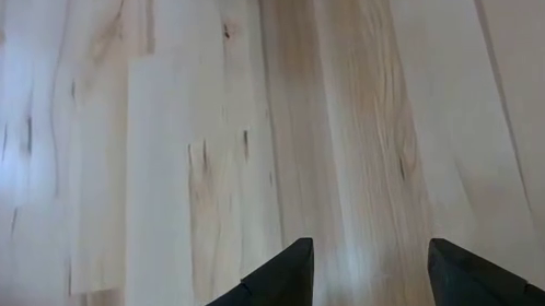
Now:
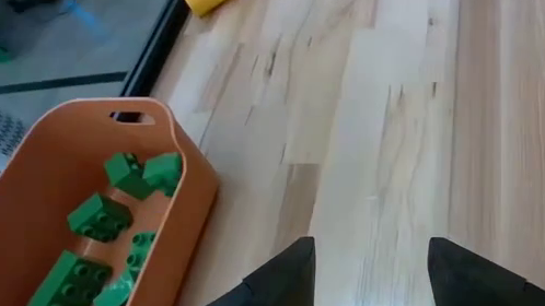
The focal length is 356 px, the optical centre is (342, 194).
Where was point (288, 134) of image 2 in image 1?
[71, 247]
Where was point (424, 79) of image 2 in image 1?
[230, 127]
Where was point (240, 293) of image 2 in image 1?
on the gripper
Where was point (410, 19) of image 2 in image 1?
[199, 30]
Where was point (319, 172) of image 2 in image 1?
[120, 296]
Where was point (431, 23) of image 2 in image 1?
[227, 34]
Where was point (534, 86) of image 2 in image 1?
[371, 117]
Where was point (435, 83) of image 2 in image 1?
[245, 133]
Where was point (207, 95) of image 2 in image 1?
out of view
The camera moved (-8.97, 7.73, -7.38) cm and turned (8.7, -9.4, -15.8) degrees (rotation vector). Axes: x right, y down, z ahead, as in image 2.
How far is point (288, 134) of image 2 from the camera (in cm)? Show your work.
In image 1: (71, 247)
Lens distortion: small
With the camera's turn undone = (71, 247) rotated by (-8.7, 9.4, 15.8) degrees = (139, 232)
Disparity in x = 139 - 288 = -149 px
Pixels from centre = 139 - 342 = -203 px
Depth = (focal length * move right - pixels from centre * move ahead) / disparity = (356 * (-8.97) - (-203) * (-7.38)) / (-149) = (-3193.32 - 1498.14) / (-149) = -4691.46 / (-149) = 31.5 cm
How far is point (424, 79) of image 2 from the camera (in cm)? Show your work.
In image 1: (230, 127)
Lens distortion: small
With the camera's turn undone = (230, 127) rotated by (-8.7, 9.4, 15.8) degrees = (306, 164)
Disparity in x = 306 - 424 = -118 px
Pixels from centre = 306 - 342 = -36 px
Depth = (focal length * move right - pixels from centre * move ahead) / disparity = (356 * (-8.97) - (-36) * (-7.38)) / (-118) = (-3193.32 - 265.68) / (-118) = -3459 / (-118) = 29.3 cm
